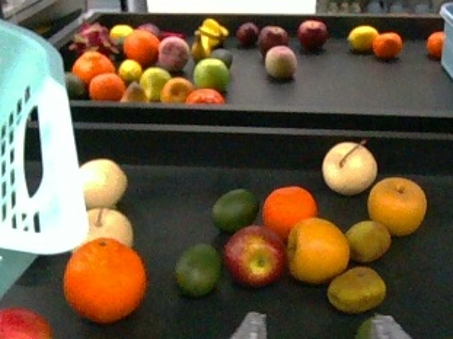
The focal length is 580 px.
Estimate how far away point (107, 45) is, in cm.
154.9
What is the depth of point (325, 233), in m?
0.757
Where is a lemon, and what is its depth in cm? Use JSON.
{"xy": [361, 38], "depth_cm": 166.3}
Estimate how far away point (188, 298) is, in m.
0.742
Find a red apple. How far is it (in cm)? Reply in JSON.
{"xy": [255, 250], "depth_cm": 74.1}
